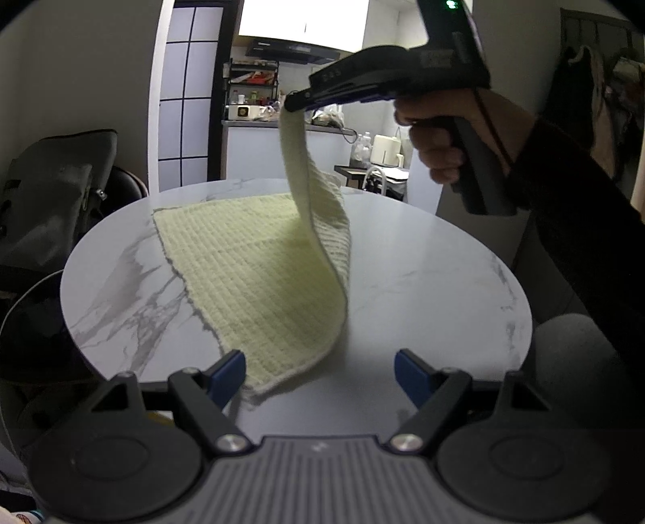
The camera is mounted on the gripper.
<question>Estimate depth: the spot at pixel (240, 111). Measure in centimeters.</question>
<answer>approx. 180.6 centimeters</answer>
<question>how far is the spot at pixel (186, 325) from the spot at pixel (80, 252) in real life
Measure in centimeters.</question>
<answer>approx. 19.7 centimeters</answer>
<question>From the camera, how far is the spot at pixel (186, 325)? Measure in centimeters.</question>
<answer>approx. 19.1 centimeters</answer>
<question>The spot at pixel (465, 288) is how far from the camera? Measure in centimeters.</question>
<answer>approx. 28.9 centimeters</answer>
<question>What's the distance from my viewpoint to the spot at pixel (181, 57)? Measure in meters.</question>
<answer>approx. 1.728 meters</answer>
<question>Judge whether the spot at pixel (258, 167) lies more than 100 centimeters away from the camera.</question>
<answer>yes</answer>
